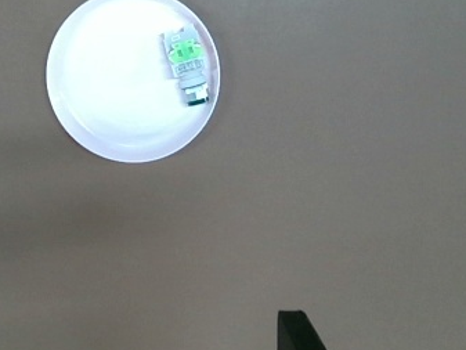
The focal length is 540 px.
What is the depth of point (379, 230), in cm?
60.4
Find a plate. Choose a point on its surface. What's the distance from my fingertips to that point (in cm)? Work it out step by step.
Where the fingertips would meet: pixel (120, 323), depth: about 16.4 cm
Plate: pixel (104, 91), depth: about 58.4 cm
Ahead = object depth - fingertip depth = 58.4 - 16.4 = 42.0 cm
Right of the fingertips: about -4.5 cm
Down from the fingertips: about -9.9 cm
Straight-line distance = sqrt(ahead^2 + right^2 + down^2) = sqrt(42.0^2 + (-4.5)^2 + (-9.9)^2) = 43.4 cm
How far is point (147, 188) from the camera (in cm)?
60.3
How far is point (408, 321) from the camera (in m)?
0.621
